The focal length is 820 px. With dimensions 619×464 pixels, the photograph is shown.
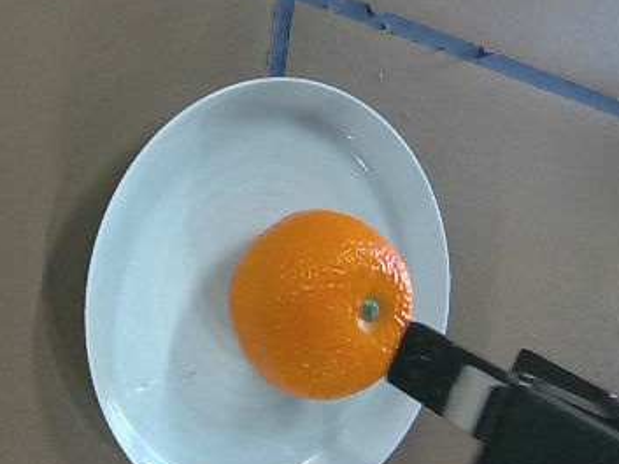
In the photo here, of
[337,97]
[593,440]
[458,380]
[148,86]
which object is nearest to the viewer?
[593,440]

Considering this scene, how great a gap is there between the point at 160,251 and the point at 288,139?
0.080 meters

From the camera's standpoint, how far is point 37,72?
11.77 inches

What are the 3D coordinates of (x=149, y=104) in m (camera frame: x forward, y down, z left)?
(0.329, -0.053, 0.065)

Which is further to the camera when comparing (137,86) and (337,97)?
(337,97)

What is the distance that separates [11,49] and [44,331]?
10.9 centimetres

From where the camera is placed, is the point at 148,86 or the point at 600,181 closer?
the point at 148,86

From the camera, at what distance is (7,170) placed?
29.4 centimetres

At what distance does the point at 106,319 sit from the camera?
12.52 inches

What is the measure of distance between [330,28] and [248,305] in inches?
5.53

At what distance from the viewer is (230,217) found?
35.4 centimetres

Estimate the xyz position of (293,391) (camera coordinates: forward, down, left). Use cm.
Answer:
(33.6, 6.4, 0.7)

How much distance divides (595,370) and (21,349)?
0.355 m

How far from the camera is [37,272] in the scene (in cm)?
30.4

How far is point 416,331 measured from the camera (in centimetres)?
33.0

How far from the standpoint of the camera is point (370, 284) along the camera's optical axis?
33.1cm

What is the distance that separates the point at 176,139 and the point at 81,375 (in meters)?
0.101

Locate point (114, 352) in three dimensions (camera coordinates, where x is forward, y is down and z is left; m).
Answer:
(0.323, 0.049, 0.078)

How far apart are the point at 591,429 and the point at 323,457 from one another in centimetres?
15.0

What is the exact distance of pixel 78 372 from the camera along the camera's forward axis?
0.317 meters

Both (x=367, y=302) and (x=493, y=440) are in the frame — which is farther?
(x=367, y=302)

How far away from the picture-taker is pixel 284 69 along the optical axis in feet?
1.210

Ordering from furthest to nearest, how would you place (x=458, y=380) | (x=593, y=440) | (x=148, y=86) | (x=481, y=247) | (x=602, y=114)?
(x=602, y=114) → (x=481, y=247) → (x=148, y=86) → (x=458, y=380) → (x=593, y=440)
